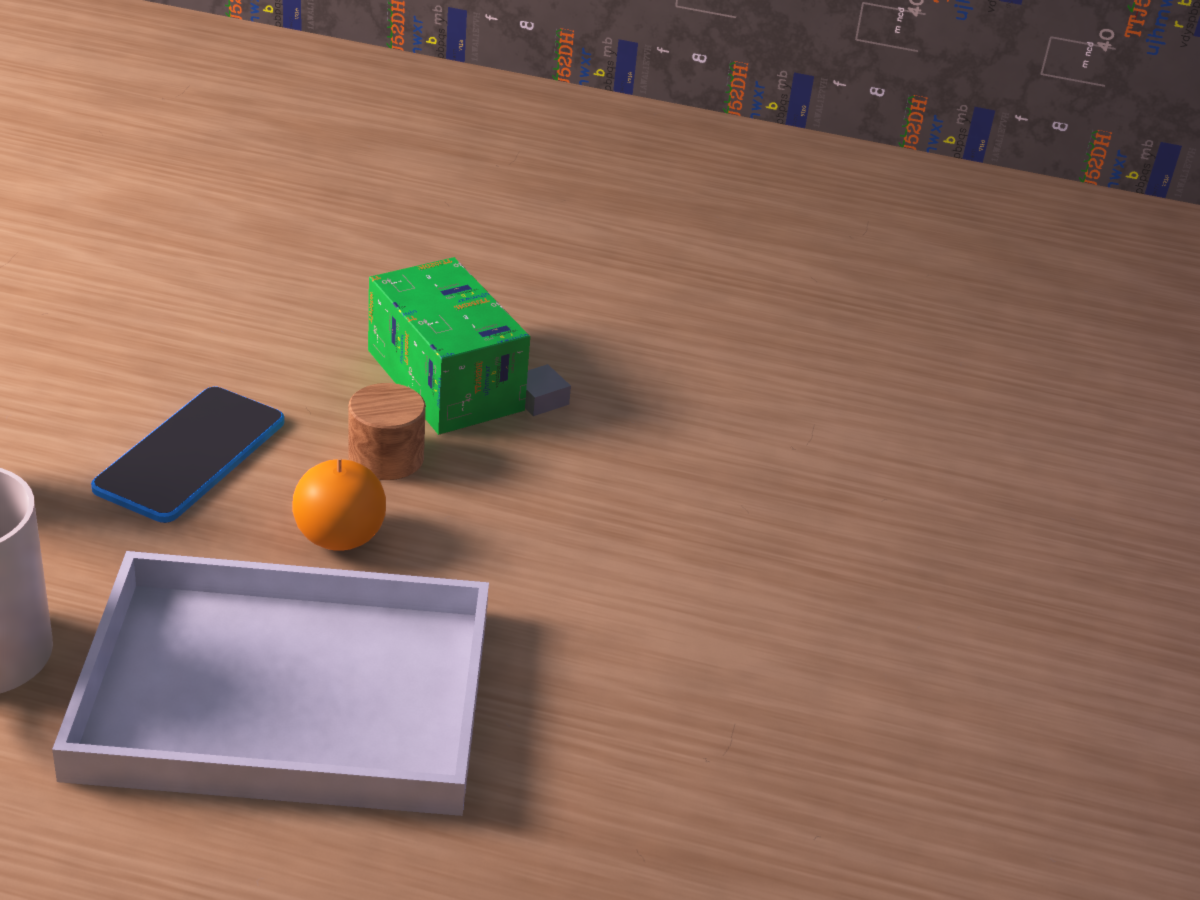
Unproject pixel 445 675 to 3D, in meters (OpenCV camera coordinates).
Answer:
(-0.095, 0.139, 1.098)

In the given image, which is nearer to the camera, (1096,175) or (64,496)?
(64,496)

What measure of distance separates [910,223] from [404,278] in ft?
1.68

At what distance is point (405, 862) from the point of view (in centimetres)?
98.5

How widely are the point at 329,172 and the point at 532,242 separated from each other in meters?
0.21

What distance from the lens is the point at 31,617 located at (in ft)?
3.44

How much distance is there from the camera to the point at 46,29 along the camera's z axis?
1765mm

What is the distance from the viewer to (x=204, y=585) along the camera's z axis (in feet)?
3.73

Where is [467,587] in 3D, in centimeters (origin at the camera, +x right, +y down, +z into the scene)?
(-8.4, 8.7, 113.0)

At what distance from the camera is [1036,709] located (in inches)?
44.29

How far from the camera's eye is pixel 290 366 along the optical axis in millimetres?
1348

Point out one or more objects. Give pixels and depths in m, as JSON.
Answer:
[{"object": "phone", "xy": [188, 454], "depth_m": 1.240}, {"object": "box", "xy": [448, 343], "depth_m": 1.270}]

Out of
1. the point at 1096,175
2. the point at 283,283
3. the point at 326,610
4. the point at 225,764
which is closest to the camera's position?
the point at 225,764

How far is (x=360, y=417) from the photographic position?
1.23 meters

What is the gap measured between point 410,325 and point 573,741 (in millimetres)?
364

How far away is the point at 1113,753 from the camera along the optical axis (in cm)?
110.0

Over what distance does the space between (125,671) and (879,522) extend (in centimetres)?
52.4

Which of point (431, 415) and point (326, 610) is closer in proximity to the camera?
point (326, 610)
